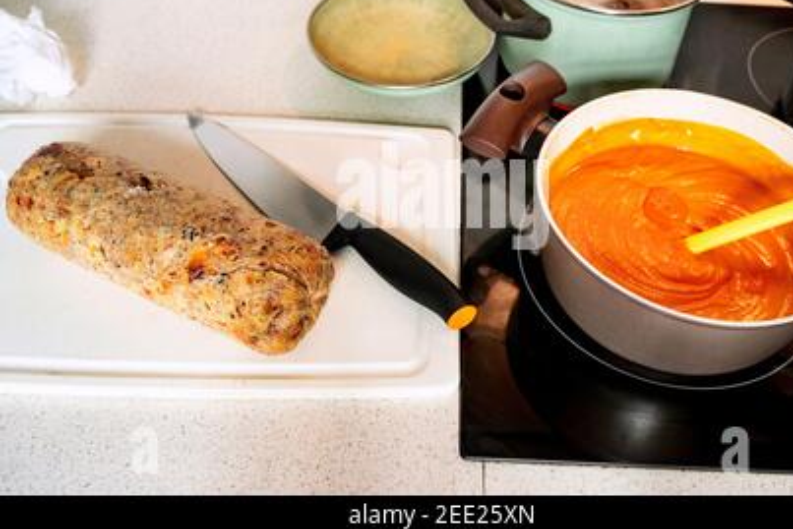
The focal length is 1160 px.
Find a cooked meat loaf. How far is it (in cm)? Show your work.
Pixel: (172, 242)
Opposite edges: (14, 176), (321, 305)
Apparent size = √((321 - 14)² + (305 - 176)²) = 333 px
Physical size ≈ 25.6 cm
Depth = focal length × physical size / apparent size = 1160 × 25.6 / 333 = 89.2 cm
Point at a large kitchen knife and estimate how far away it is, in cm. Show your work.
Pixel: (327, 221)
Opposite edges: (187, 120), (473, 319)
Apparent size = √((473 - 187)² + (319 - 120)²) = 348 px
Physical size ≈ 29.5 cm
Depth = focal length × physical size / apparent size = 1160 × 29.5 / 348 = 98.3 cm
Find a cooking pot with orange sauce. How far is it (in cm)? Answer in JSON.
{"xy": [656, 266], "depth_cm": 92.3}
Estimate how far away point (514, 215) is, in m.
1.022
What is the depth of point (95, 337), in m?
0.908
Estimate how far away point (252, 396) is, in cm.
88.7
